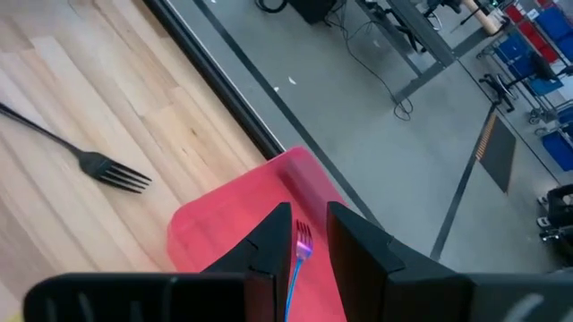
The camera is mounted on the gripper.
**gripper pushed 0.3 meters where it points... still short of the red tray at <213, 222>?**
no

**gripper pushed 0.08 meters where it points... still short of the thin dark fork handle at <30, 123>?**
yes

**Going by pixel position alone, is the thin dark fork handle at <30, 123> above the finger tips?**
yes

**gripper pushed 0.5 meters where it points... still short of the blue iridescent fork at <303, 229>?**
no

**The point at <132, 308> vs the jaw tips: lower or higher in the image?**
lower

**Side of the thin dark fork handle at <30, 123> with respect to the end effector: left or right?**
left

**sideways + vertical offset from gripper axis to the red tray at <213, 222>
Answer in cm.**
left by 8.9 centimeters, down by 11.9 centimeters

